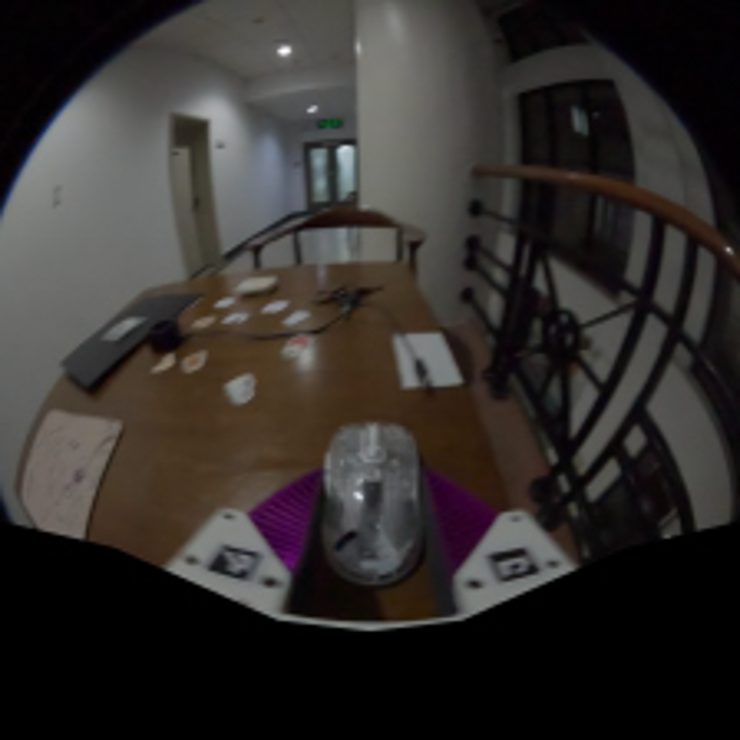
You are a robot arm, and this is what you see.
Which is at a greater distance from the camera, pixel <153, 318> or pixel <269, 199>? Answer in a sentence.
Pixel <269, 199> is more distant.

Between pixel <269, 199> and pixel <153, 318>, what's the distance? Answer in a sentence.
That's roughly 567.8 centimeters.

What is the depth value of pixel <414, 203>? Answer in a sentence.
Pixel <414, 203> sits about 126.5 centimeters away.

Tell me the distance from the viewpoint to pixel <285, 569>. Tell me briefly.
7.6 centimeters from the camera.

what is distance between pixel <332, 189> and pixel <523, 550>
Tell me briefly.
About 723.4 centimeters apart.

